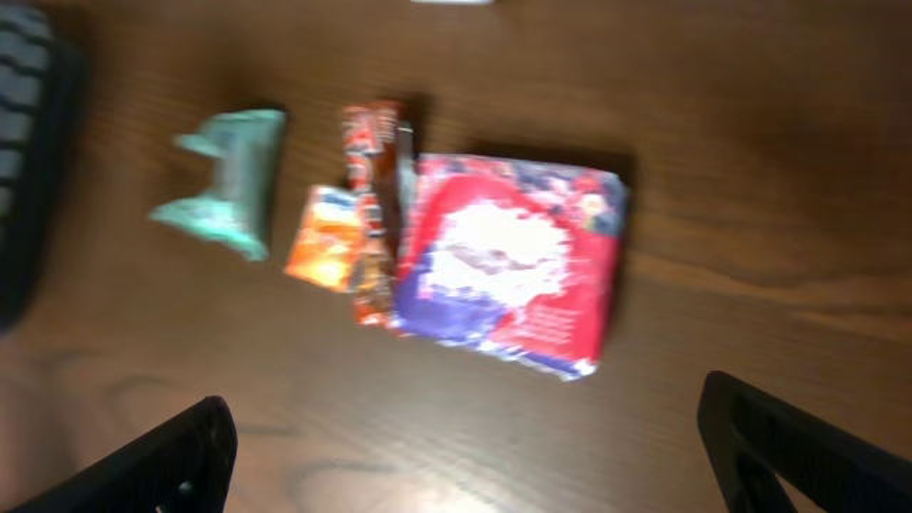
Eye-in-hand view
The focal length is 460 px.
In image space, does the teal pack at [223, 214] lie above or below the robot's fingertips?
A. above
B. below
A.
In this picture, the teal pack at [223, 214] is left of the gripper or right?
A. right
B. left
B.
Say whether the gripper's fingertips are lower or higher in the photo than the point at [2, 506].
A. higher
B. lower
A.
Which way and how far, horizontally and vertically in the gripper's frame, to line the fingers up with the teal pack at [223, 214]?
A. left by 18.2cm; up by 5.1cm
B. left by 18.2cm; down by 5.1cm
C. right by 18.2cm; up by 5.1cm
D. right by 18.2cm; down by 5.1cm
B.
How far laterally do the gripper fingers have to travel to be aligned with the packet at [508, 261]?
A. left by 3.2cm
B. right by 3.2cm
B.
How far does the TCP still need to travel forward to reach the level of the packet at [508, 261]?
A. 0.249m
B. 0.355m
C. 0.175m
C.
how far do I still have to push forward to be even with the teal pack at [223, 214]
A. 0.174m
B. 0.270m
B.
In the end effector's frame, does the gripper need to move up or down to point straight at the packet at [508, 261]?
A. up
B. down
B.
